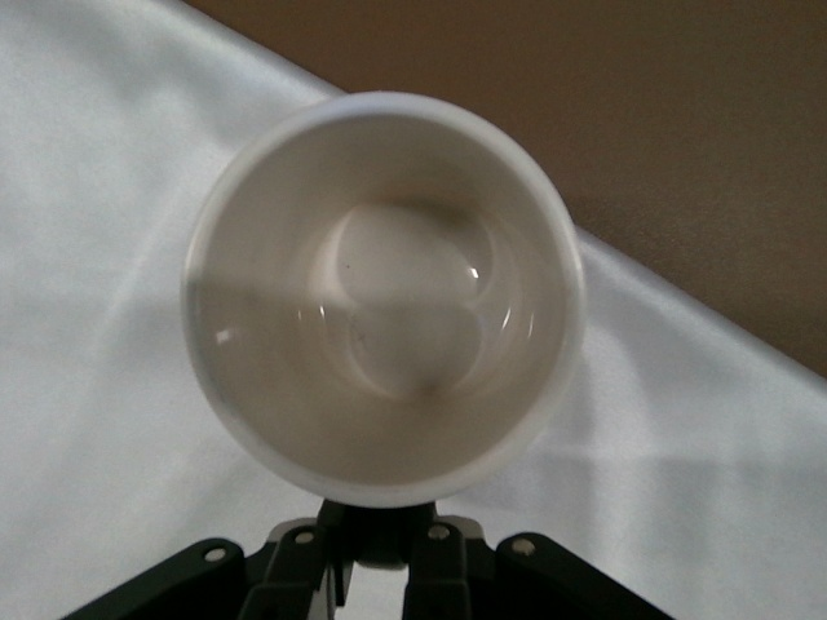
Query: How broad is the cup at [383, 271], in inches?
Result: 4 inches.
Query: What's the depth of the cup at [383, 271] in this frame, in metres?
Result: 0.19 metres.
